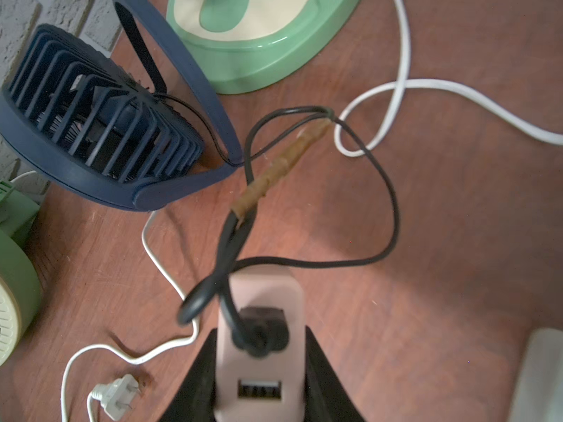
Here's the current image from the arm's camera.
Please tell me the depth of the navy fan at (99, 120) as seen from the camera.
About 13.6 centimetres from the camera.

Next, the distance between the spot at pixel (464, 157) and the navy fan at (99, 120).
About 22.2 centimetres.

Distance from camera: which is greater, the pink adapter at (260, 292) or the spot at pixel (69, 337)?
I think the spot at pixel (69, 337).

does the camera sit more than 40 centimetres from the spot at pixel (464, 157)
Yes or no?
no

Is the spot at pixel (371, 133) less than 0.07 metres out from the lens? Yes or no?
no

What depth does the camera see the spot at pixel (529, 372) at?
It's roughly 12.6 centimetres from the lens.

